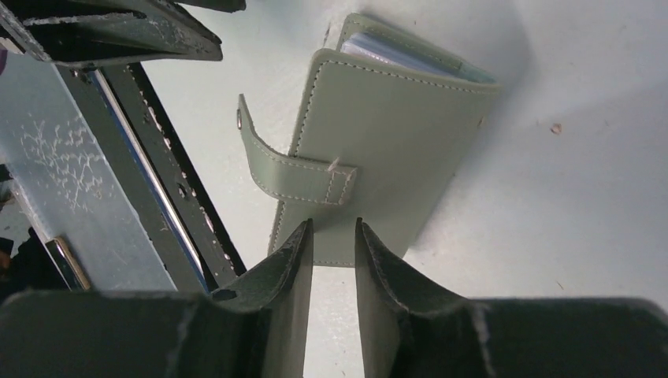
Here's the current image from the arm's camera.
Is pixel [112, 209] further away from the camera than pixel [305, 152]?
Yes.
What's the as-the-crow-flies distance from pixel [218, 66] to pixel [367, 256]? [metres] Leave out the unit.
0.181
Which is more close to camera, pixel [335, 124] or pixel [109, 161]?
pixel [335, 124]
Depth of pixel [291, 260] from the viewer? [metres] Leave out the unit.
0.099
